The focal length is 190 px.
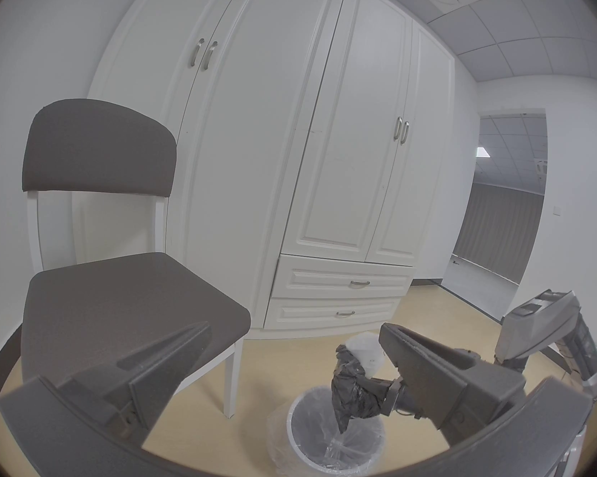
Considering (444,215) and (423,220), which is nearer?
(423,220)

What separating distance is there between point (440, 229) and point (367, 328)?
1.55m

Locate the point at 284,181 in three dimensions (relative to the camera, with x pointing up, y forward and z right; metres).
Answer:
(0.189, 0.601, -0.047)

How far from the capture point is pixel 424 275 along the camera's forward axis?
1.95 m

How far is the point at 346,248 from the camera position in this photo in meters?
0.77

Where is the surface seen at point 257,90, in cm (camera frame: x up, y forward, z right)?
(46.4, 47.8, -12.6)

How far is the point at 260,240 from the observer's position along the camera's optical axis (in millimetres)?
639

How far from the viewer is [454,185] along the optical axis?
1.67 m

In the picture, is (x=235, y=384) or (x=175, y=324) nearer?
(x=175, y=324)

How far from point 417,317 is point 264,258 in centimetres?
136.0

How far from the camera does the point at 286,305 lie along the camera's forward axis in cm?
75.9

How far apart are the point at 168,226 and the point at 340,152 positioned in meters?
0.64

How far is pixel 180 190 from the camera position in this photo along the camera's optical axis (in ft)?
1.65

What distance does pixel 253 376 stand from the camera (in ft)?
1.96

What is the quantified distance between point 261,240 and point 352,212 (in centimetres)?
37.2

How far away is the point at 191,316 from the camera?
278 mm

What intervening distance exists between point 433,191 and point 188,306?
112.9 centimetres

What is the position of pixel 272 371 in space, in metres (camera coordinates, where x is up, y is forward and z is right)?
(-0.531, 0.643, -0.100)

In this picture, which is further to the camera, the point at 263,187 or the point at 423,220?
the point at 423,220

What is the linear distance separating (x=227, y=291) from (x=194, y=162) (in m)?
0.47

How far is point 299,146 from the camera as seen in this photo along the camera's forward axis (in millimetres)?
576

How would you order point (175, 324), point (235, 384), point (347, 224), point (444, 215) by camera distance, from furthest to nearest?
point (444, 215), point (347, 224), point (235, 384), point (175, 324)

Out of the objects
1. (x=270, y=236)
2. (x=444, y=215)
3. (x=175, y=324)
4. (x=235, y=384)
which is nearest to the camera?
(x=175, y=324)
